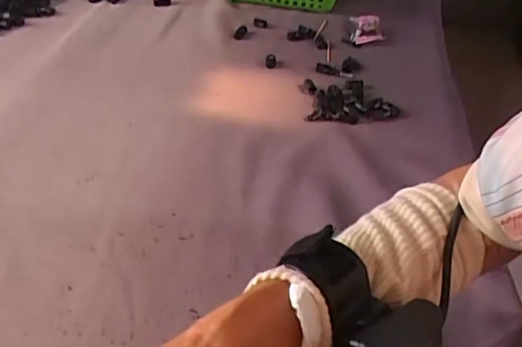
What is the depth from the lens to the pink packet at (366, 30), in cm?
77.1
